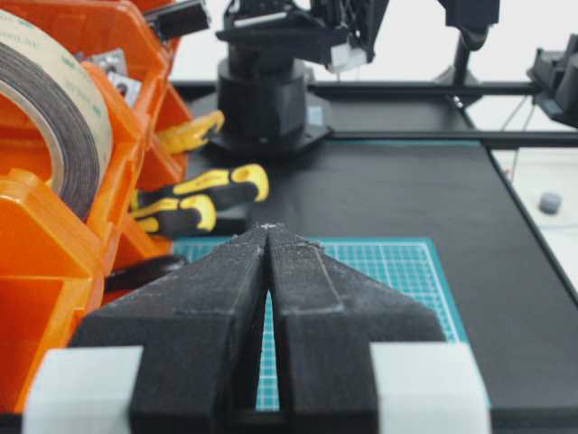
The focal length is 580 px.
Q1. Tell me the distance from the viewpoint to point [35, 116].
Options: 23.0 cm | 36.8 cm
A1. 23.0 cm

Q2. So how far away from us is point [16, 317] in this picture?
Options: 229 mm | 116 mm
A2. 229 mm

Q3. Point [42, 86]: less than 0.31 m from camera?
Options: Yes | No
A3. Yes

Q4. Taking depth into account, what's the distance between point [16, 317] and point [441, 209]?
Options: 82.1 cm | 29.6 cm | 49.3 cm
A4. 49.3 cm

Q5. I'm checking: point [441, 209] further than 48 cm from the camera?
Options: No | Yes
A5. Yes

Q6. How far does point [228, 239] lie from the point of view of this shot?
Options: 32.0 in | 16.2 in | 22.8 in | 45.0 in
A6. 22.8 in

